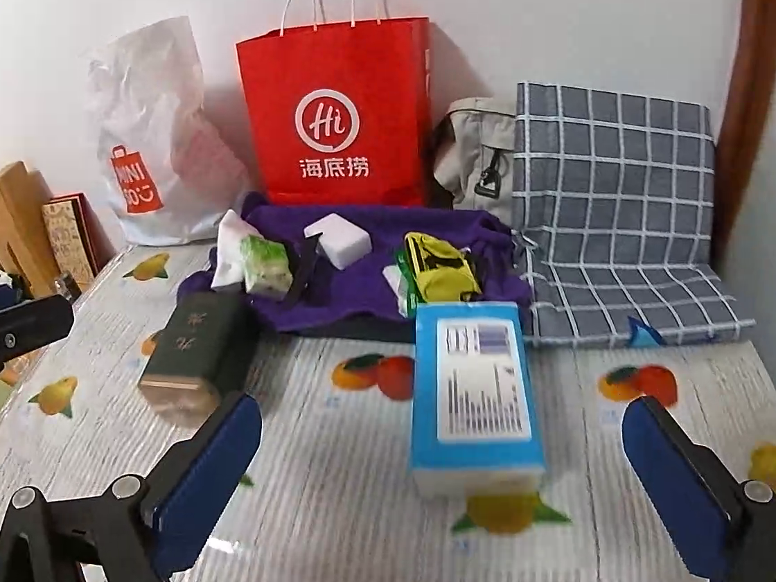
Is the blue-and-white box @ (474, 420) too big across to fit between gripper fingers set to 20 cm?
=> no
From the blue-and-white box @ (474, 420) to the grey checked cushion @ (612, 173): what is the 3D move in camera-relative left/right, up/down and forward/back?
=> right by 18 cm; up by 22 cm; forward by 18 cm
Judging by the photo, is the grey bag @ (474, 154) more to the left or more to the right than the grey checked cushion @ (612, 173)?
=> left
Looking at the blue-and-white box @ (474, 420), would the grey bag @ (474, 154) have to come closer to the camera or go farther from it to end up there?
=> closer
